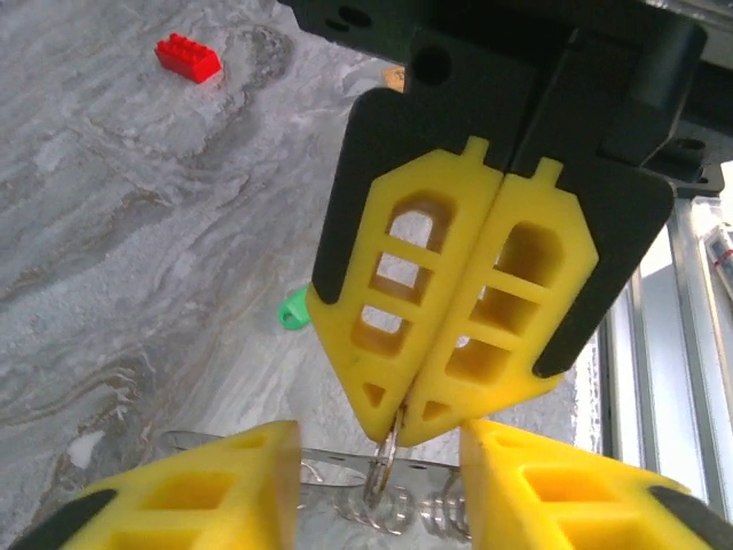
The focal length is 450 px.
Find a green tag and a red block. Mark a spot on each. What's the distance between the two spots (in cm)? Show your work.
Green tag: at (293, 315), depth: about 29.8 cm
Red block: at (181, 56), depth: about 44.4 cm
Difference in the image plane: about 28.1 cm
Depth difference = 44.4 - 29.8 = 14.6 cm
Total distance = sqrt(difference in the image plane^2 + depth difference^2) = sqrt(28.1^2 + 14.6^2) = 31.7 cm
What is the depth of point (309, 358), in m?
0.284
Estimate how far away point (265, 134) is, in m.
0.401
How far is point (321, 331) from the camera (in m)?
0.086
